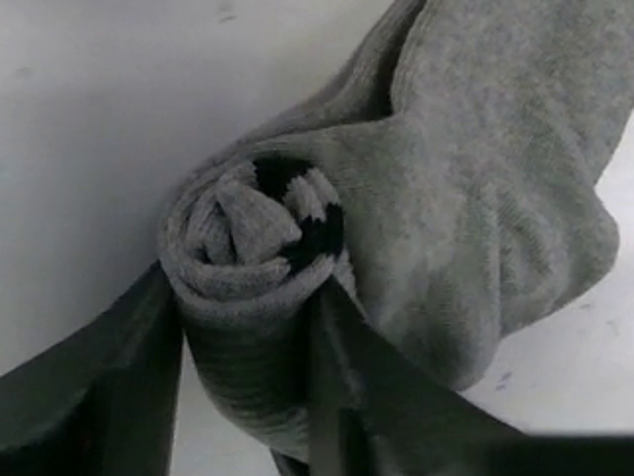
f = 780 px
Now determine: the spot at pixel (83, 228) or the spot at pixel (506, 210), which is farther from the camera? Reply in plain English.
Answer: The spot at pixel (506, 210) is farther.
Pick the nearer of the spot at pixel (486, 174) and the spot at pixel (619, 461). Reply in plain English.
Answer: I'd say the spot at pixel (619, 461).
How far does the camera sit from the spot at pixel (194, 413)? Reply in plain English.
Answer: It's about 0.176 meters away.
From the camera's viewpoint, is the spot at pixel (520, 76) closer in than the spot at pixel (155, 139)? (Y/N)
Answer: N
